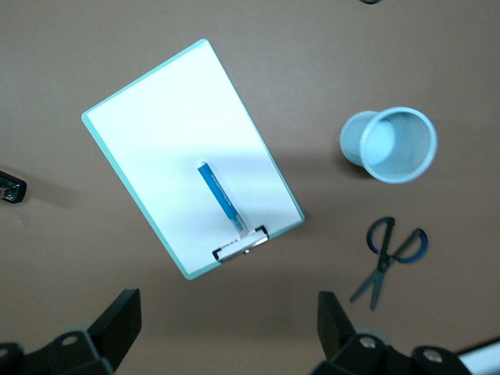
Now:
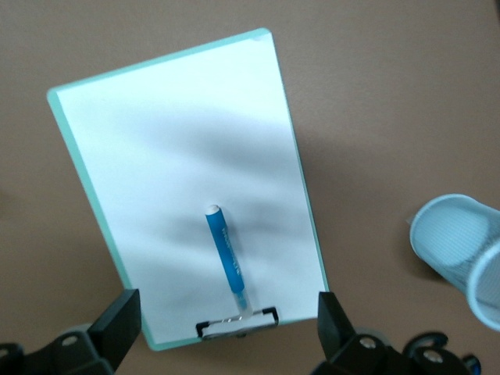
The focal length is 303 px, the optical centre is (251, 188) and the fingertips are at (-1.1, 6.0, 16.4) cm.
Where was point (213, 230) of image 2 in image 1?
[205, 178]
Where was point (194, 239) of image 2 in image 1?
[196, 189]
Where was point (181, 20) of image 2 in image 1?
[150, 48]
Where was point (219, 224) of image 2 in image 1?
[208, 172]
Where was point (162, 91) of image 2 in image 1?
[150, 96]
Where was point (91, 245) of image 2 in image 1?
[130, 213]
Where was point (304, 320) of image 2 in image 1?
[287, 229]
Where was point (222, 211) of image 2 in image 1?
[207, 164]
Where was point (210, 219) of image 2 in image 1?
[201, 170]
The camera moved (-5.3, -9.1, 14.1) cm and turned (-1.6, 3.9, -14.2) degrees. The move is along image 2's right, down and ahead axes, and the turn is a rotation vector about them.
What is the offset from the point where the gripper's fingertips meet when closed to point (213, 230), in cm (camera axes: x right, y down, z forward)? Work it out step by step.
Same point in image 1: (205, 178)
Lens distortion: small
Without the rotation = (205, 178) rotated by (1.6, -3.9, 14.2) degrees = (189, 156)
Parallax in y = 156 - 230 = -74 px
Pixels from centre = 156 - 188 = -32 px
Depth = (focal length × move down - pixels from centre × move ahead) / parallax = (303 × (-9.1) - (-32) × 14.1) / (-74) = (-2757.3 - (-451.2)) / (-74) = -2306.1 / (-74) = 31.2 cm
Right of the camera = (x - centre x) × depth / focal length = (213 - 251) × 31.2 / 303 = -3.9 cm
Down from the camera = (y - centre y) × depth / focal length = (230 - 188) × 31.2 / 303 = 4.3 cm
Offset = (right, down, depth) - fingertips = (-3.9, 4.3, 31.2) - (-1.1, 6.0, 16.4) = (-2.8, -1.7, 14.8) cm
Would the fingertips close on that exact spot? no
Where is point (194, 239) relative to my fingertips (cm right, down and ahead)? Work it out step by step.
Same point in image 1: (196, 189)
Lens distortion: small
Without the rotation = (196, 189) rotated by (1.6, -3.9, 14.2) degrees = (177, 164)
Parallax in y = 164 - 239 = -75 px
Pixels from centre = 164 - 188 = -24 px
Depth = (focal length × move down - pixels from centre × move ahead) / parallax = (303 × (-9.1) - (-24) × 14.1) / (-75) = (-2757.3 - (-338.4)) / (-75) = -2418.9 / (-75) = 32.3 cm
Right of the camera = (x - centre x) × depth / focal length = (194 - 251) × 32.3 / 303 = -6.1 cm
Down from the camera = (y - centre y) × depth / focal length = (239 - 188) × 32.3 / 303 = 5.4 cm
Offset = (right, down, depth) - fingertips = (-6.1, 5.4, 32.3) - (-1.1, 6.0, 16.4) = (-5.0, -0.6, 15.9) cm
Would the fingertips close on that exact spot? no
